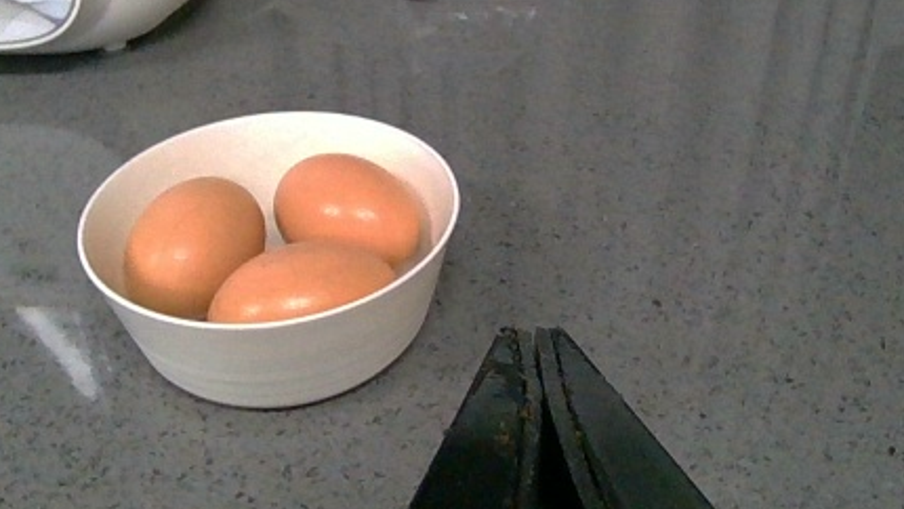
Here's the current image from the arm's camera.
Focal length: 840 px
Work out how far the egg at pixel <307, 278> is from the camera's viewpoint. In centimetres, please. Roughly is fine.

Maybe 24 cm.

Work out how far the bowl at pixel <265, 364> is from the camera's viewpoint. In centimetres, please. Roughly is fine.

Maybe 23 cm.

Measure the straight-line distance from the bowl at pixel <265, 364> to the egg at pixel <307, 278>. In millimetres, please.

About 26 mm, straight-line.

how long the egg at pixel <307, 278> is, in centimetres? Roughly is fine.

5 cm or so.

